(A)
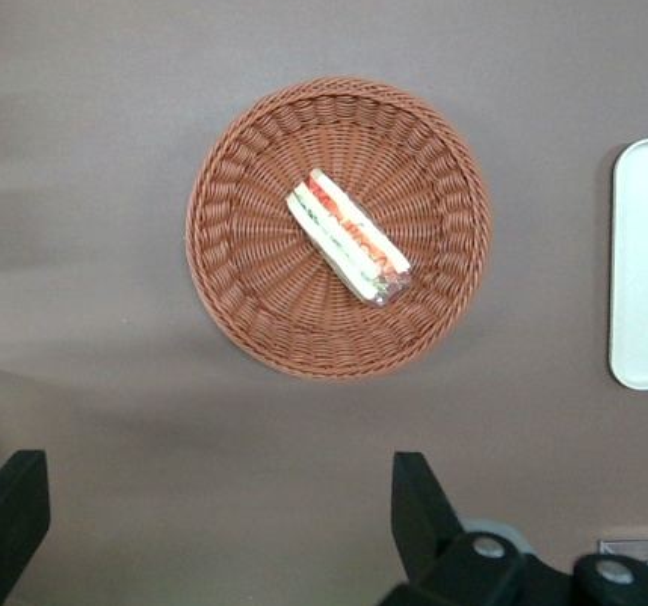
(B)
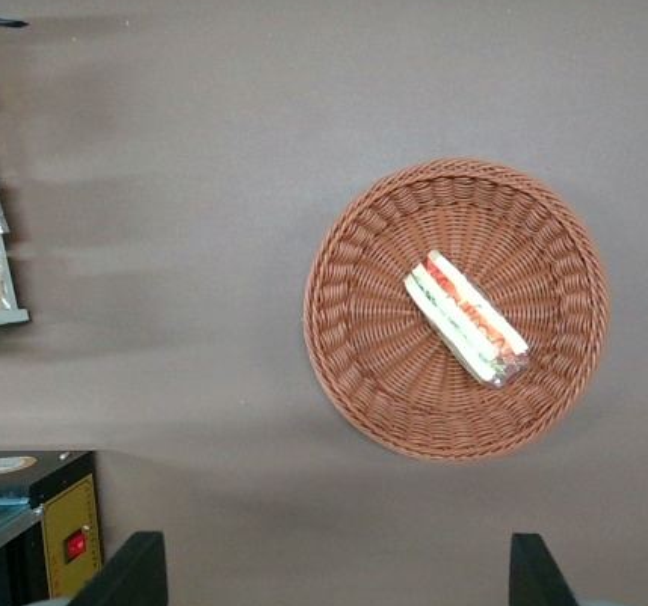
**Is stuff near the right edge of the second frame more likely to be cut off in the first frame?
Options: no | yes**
no

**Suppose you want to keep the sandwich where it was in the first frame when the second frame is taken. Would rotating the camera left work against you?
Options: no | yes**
yes

